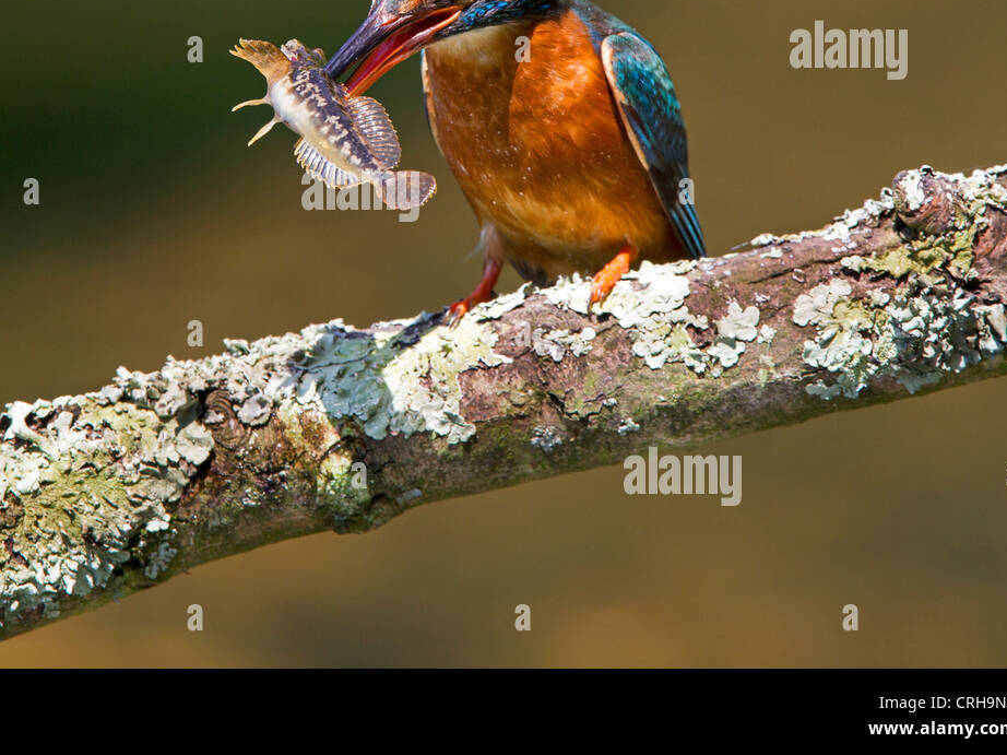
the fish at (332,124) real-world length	2 inches
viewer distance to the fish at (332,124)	15 inches
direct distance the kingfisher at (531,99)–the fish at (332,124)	4 inches
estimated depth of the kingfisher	18 inches
